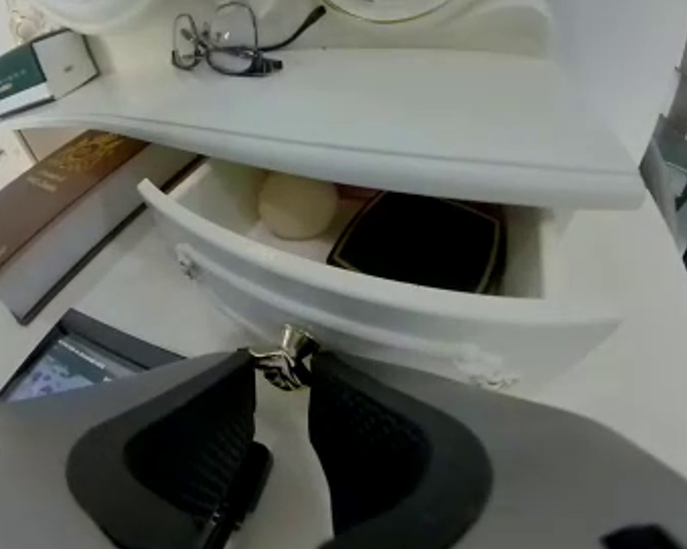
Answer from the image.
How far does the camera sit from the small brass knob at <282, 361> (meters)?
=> 0.108 meters
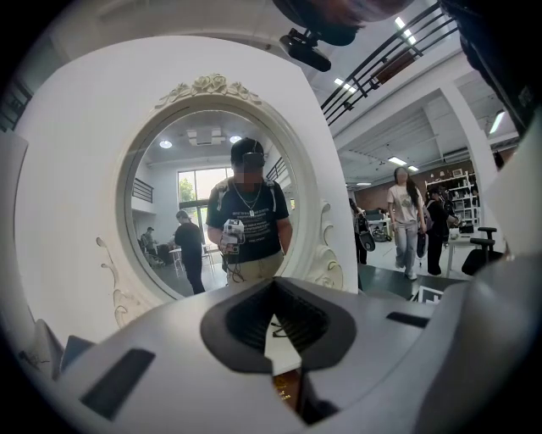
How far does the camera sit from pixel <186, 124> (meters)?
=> 0.276 meters
